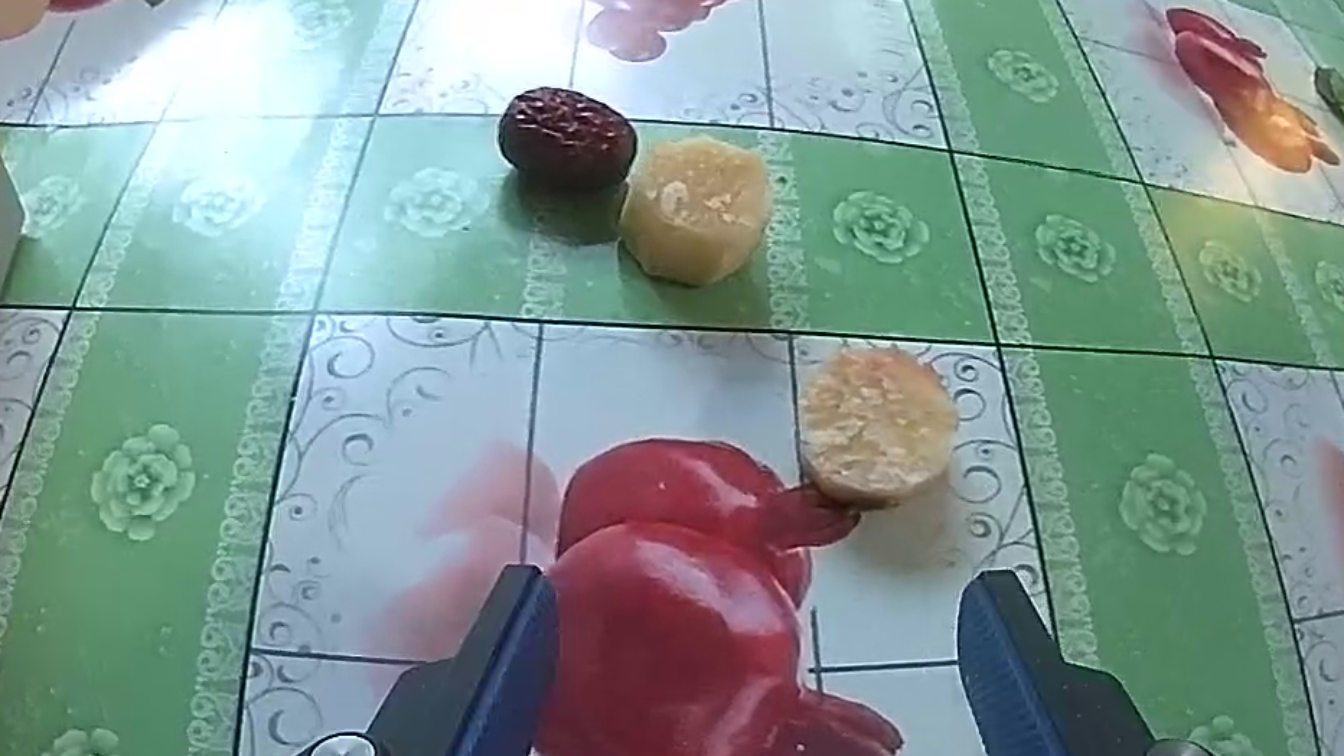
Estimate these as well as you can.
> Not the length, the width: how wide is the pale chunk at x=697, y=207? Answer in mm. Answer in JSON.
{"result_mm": 27}
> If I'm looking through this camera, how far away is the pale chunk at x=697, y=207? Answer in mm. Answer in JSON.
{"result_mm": 166}
